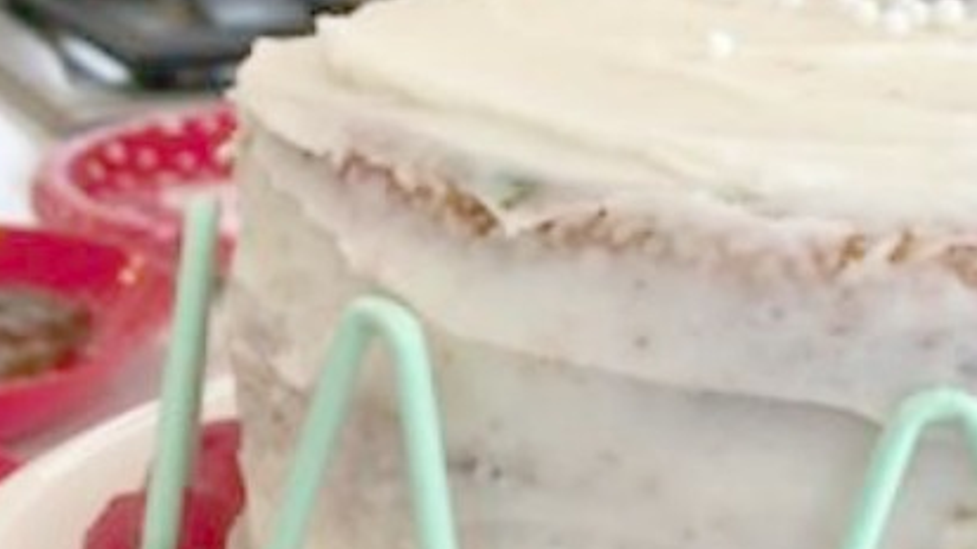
straight-line distance the mint green lollipop stick at (424,502) to the red scalloped plate at (140,181): 0.535 meters
